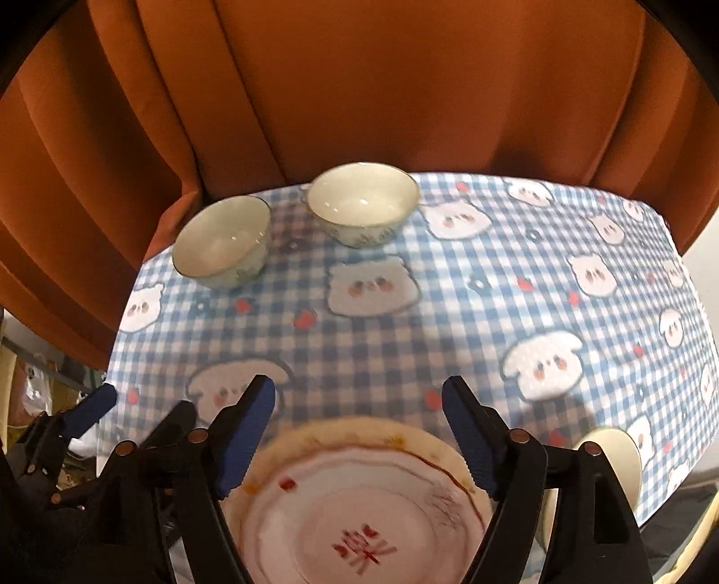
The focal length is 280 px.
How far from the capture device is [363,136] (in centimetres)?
34.0

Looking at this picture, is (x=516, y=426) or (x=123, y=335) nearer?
(x=516, y=426)

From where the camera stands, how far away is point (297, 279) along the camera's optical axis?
31.1 centimetres

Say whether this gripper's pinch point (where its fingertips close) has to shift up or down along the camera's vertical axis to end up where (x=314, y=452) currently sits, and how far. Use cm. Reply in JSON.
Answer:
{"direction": "down", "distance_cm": 6.5}

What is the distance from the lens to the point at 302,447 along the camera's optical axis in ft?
0.595

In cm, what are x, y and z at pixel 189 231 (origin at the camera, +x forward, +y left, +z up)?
(27.9, 20.1, 9.2)

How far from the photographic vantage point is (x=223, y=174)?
0.351m

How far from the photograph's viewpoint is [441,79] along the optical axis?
25.3 centimetres

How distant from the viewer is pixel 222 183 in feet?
1.211

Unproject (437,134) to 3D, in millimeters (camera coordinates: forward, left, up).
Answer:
(337, -117, 254)

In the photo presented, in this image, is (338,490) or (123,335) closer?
(338,490)

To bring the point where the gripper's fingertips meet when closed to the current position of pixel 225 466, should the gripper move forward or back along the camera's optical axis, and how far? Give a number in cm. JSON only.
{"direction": "back", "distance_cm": 6.4}

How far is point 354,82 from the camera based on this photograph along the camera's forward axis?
0.261 metres

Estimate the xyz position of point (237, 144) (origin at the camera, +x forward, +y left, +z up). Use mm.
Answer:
(309, 167, 226)

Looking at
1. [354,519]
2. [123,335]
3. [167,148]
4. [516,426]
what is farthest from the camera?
[123,335]

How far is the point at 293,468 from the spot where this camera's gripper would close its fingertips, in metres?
0.099

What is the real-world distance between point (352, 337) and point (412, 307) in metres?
0.070

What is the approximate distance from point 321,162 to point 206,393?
35.0 centimetres

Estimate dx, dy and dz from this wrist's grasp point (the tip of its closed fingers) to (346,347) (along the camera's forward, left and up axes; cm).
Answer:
(13.7, 1.2, -0.1)

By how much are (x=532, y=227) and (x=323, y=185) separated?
0.994 feet

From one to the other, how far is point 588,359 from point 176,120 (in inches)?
23.03

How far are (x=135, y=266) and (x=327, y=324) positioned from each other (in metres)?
0.428

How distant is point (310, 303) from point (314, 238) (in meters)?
0.096

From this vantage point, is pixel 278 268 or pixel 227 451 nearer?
pixel 227 451

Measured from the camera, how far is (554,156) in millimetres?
340

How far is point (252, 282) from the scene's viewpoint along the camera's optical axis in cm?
31.4

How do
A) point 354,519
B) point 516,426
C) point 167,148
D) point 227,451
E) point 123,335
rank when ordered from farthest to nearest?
point 123,335 → point 167,148 → point 516,426 → point 354,519 → point 227,451
